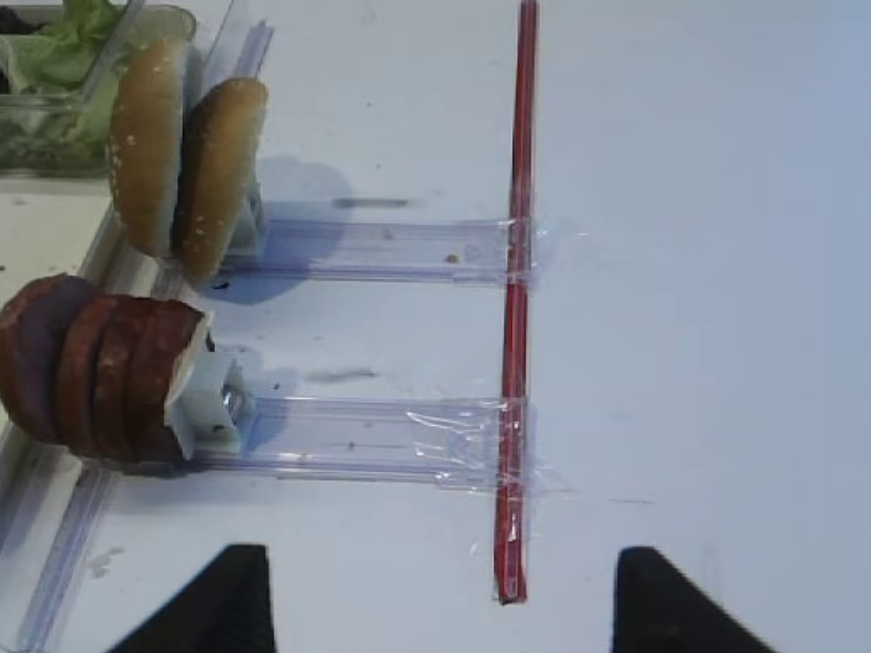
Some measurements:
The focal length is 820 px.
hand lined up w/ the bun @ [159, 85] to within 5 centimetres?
no
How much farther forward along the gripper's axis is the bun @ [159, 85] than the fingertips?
23.6 centimetres
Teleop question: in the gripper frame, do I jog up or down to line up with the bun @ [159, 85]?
up
